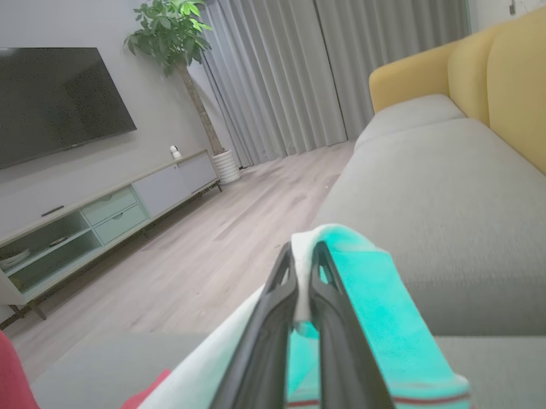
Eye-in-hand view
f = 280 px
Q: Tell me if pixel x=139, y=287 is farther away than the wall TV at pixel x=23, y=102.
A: No.
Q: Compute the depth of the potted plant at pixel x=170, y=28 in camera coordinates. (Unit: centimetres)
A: It's 305.4 centimetres away.
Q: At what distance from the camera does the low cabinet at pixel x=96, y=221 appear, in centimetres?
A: 211.2 centimetres from the camera.
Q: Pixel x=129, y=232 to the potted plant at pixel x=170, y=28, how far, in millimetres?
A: Just about 2141 millimetres.
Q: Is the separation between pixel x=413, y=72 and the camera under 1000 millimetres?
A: No.
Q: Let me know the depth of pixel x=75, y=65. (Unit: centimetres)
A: Pixel x=75, y=65 sits about 248.1 centimetres away.
